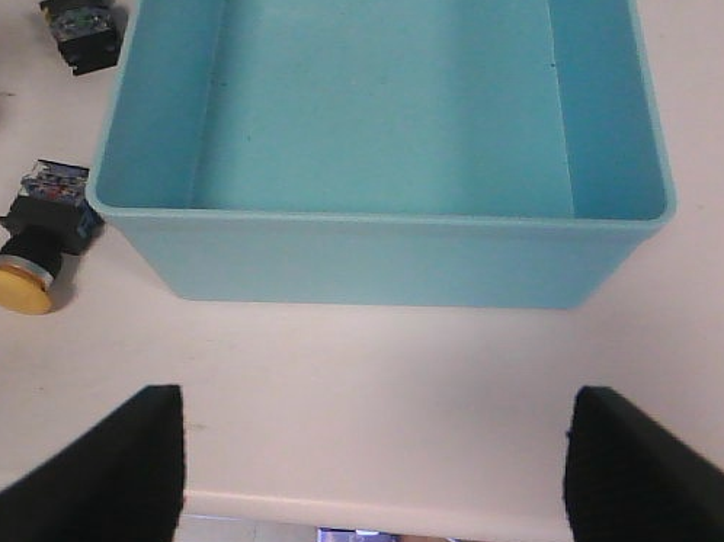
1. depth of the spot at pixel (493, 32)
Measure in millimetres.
Somewhere near 462 millimetres.
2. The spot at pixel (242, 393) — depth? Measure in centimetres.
About 35.7 centimetres.
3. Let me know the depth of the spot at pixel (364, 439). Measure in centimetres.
Around 34.7 centimetres.
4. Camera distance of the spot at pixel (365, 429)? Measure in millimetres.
Looks like 349 millimetres.
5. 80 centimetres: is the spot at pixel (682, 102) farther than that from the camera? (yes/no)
no
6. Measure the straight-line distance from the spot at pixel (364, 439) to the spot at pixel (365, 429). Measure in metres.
That's roughly 0.005 metres.
